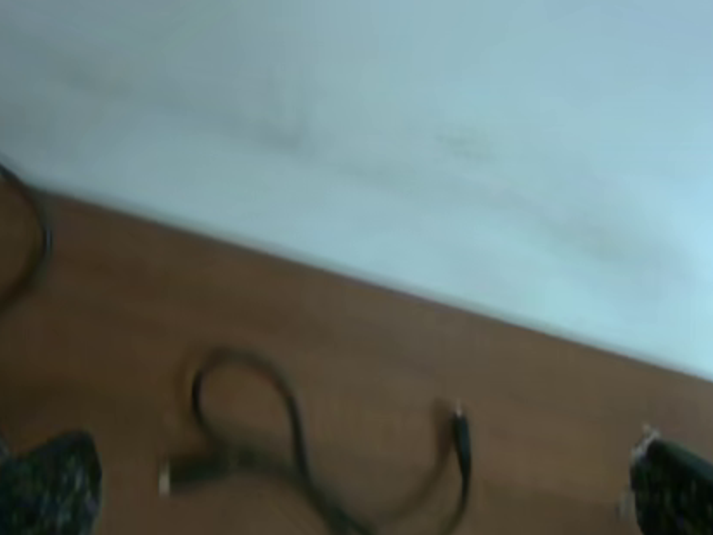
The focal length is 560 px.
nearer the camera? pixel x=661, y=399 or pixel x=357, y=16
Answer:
pixel x=357, y=16
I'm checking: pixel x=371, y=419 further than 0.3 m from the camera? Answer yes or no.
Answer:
yes
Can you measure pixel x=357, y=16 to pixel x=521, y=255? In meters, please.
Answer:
about 0.237 m
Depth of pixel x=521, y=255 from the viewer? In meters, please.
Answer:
about 0.460 m
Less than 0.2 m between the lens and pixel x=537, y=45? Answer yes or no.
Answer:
no
